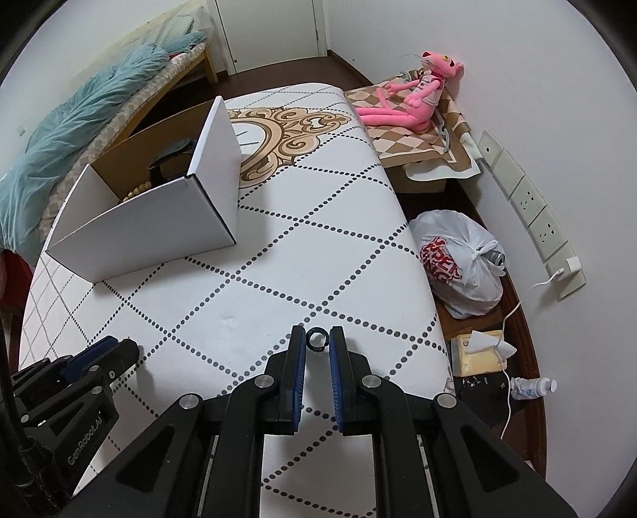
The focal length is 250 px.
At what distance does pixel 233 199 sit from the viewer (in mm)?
173

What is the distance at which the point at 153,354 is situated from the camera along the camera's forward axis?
0.449 ft

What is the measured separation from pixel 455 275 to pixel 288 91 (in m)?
0.439

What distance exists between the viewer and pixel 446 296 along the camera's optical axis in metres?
0.496

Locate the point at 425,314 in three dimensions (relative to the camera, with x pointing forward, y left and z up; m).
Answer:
(0.134, -0.064, -0.026)

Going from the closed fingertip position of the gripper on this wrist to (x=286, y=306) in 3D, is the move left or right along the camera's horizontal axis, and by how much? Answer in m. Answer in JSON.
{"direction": "left", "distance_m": 0.019}

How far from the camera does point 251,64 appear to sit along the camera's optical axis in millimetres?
1578

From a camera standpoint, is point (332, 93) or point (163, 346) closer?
point (163, 346)

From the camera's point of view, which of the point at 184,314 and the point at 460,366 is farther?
the point at 460,366

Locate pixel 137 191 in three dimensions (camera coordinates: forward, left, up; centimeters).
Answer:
(21.2, 20.2, 8.9)

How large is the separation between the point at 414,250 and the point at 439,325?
5.4cm

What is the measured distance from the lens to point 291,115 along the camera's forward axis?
0.251m

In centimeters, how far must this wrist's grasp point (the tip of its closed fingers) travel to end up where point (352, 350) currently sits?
2.0

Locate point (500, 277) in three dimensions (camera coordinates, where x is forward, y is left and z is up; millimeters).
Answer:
(511, -479, -18)

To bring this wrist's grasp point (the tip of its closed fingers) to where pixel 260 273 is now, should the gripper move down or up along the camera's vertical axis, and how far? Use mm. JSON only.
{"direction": "up", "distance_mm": 35}

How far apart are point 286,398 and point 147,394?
5.04 inches

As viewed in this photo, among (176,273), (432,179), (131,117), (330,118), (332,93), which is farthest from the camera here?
(131,117)

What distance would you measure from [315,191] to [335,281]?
7.9cm

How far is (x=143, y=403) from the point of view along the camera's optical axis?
0.121m

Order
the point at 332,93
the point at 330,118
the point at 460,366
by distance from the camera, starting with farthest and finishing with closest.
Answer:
the point at 460,366 → the point at 332,93 → the point at 330,118

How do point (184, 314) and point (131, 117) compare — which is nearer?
point (184, 314)

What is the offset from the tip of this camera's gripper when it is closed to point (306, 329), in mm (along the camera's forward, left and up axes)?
(9, 7, 3)

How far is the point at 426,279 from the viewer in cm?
14.8

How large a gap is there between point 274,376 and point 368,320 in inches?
2.83

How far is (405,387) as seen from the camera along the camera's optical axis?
0.117 metres

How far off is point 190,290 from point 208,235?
41 millimetres

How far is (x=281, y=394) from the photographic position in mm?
72
